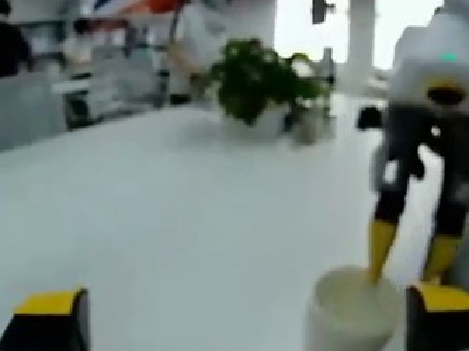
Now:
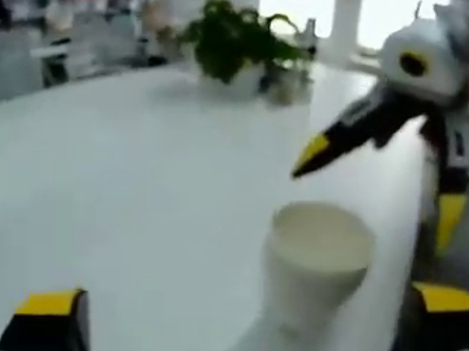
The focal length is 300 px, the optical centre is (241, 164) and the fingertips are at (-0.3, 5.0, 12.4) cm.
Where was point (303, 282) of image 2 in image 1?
[341, 340]
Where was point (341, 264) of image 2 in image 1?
[374, 322]
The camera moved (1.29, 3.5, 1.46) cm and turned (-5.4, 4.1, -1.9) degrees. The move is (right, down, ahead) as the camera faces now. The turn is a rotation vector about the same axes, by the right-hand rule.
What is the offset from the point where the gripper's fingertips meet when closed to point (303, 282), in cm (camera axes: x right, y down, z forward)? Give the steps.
Same point in image 1: (341, 340)
Lens distortion: too large to triangulate
Depth by eye ~ 16.2 cm
Right of the camera ~ 3.6 cm
Down from the camera ~ 6.9 cm
Offset = (right, down, depth) - fingertips = (3.6, 6.9, 16.2) - (-0.3, 5.0, 12.4) = (3.9, 1.9, 3.8) cm
Between the fingers? no
